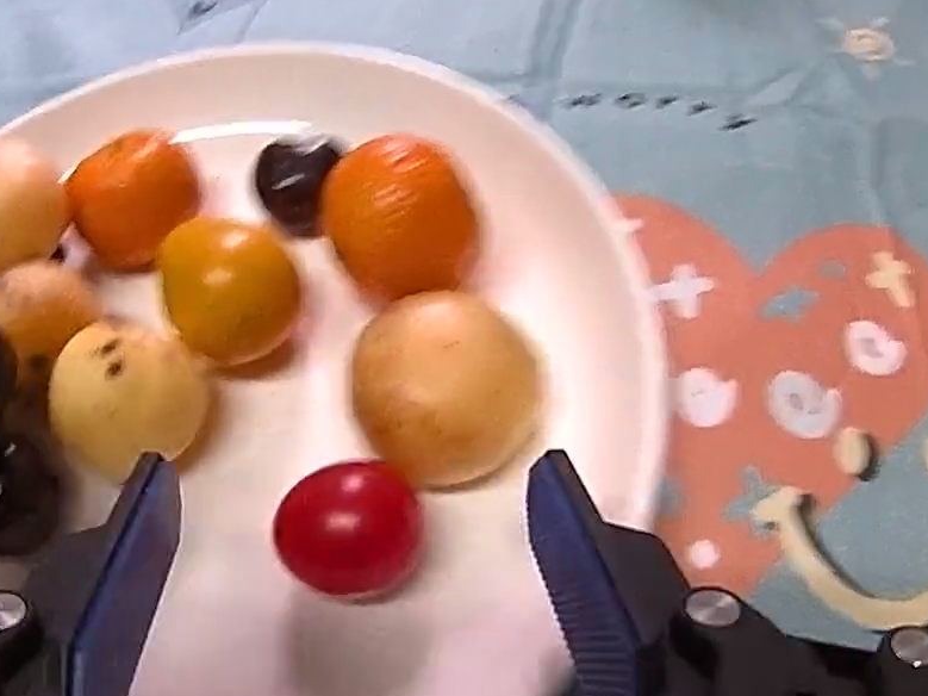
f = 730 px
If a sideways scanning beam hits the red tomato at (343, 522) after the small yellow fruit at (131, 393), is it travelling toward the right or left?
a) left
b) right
b)
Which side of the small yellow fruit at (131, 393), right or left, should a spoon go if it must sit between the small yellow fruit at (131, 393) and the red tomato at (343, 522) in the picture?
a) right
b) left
a)
